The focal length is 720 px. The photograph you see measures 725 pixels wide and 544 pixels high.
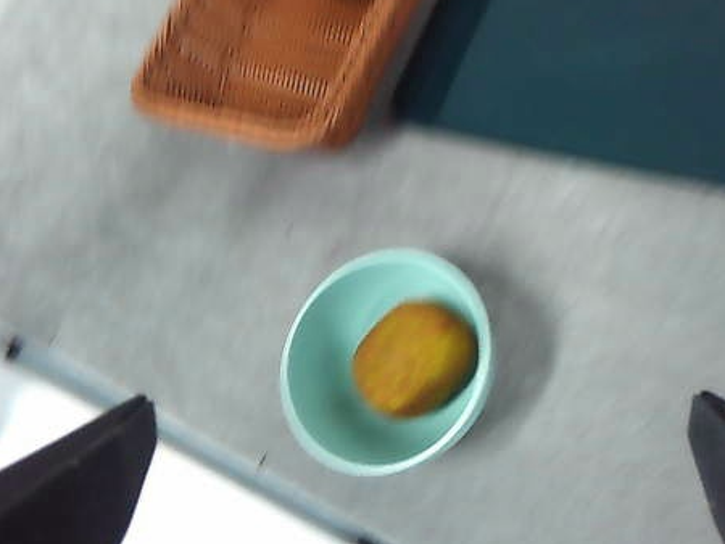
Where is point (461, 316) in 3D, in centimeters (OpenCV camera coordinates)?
(5.5, 2.5, 40.1)

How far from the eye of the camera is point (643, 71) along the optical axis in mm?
429

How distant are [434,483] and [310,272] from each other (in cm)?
16.4

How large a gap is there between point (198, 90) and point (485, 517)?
38.2cm

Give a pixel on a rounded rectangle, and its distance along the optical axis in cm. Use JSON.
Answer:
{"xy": [643, 61], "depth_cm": 43.2}

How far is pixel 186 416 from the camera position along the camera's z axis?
1.631 feet

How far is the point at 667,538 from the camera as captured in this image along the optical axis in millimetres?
344

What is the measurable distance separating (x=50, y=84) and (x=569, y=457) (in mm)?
582

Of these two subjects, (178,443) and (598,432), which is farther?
(178,443)

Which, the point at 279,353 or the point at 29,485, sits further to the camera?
the point at 279,353

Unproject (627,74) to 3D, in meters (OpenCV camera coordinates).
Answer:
(0.163, -0.122, 0.434)

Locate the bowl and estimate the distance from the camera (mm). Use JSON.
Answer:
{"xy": [314, 380], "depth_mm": 420}

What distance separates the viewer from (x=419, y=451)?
0.38 m

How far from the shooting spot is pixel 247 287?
513 mm

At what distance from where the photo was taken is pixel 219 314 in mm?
515

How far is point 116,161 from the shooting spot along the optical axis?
62.0 cm

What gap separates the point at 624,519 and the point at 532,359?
3.69 inches

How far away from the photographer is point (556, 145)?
0.44 m

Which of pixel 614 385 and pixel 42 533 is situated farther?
pixel 614 385
